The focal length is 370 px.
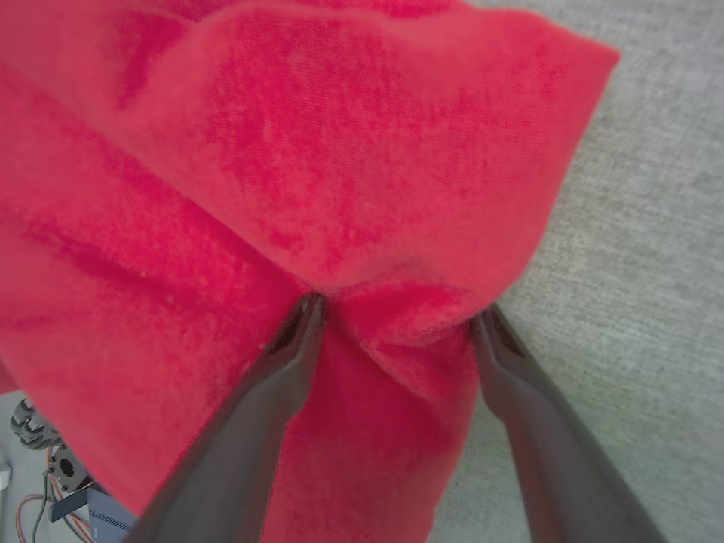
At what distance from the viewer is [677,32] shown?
0.07m

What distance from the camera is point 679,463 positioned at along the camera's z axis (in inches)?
2.97

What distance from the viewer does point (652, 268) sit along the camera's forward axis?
7.5 centimetres

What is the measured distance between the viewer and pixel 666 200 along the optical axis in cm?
7.2

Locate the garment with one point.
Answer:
[202,188]

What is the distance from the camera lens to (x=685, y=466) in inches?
2.96

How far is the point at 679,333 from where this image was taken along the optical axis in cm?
7.4

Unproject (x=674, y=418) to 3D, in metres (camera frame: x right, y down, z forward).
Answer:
(0.067, 0.032, 0.074)

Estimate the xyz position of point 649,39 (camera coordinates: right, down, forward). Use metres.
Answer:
(0.057, -0.046, 0.068)

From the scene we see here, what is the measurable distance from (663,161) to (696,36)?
2.3 cm

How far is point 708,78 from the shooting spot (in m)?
0.07

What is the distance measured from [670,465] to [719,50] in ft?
0.28

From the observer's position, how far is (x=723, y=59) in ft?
0.21
